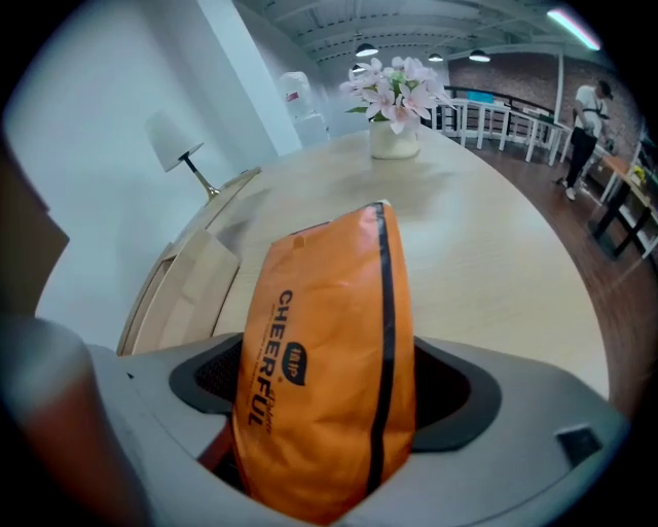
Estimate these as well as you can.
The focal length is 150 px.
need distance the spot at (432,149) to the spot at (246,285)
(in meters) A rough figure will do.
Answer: 0.44 meters.
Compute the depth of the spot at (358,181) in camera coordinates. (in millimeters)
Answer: 251 millimeters.
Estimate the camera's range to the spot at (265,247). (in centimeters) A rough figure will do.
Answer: 22 centimeters.
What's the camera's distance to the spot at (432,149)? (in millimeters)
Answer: 255 millimeters.
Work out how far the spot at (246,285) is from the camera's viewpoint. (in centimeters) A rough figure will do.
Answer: 19 centimeters.
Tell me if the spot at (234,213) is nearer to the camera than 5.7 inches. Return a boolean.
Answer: False
